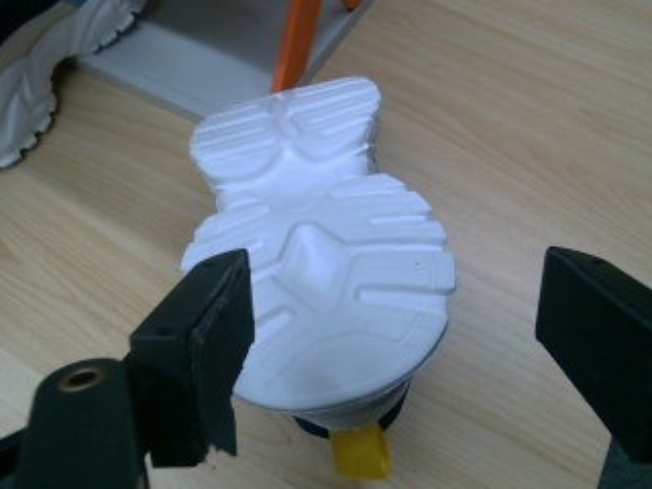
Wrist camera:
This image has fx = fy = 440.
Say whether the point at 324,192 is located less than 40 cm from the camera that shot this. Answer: yes
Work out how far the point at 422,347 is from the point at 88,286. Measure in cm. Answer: about 21.5 cm
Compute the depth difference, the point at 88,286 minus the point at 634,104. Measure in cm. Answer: about -4.6 cm
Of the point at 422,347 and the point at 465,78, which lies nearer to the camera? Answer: the point at 422,347
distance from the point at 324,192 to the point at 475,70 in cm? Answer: about 22.0 cm
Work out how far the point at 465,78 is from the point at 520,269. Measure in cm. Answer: about 15.4 cm
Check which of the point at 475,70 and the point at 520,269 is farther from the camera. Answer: the point at 475,70
